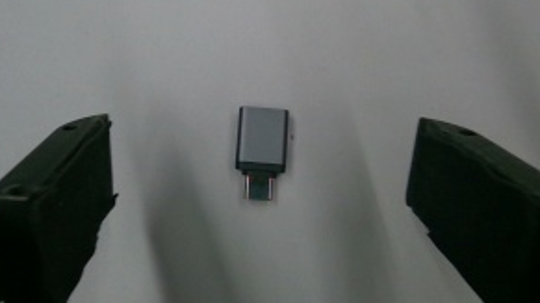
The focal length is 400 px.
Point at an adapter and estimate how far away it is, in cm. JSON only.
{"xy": [262, 123], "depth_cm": 11.8}
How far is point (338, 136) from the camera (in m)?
0.12
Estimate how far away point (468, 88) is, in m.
0.12
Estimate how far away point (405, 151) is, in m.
0.12
